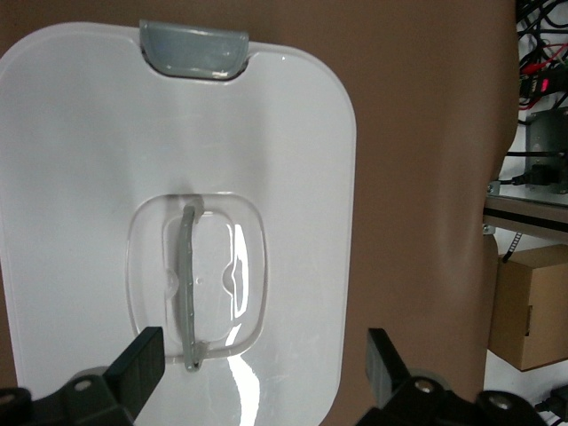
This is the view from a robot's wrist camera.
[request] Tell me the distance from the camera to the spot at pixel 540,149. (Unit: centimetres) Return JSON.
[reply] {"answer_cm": 50.6}
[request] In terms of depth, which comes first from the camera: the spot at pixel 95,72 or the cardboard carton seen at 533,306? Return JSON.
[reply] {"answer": "spot at pixel 95,72"}
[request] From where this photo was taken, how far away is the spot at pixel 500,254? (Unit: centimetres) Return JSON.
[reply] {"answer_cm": 53.3}
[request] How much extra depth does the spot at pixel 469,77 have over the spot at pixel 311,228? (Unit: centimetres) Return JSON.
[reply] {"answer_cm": 19.3}
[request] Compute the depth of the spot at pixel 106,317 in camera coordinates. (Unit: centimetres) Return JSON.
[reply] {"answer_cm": 23.3}
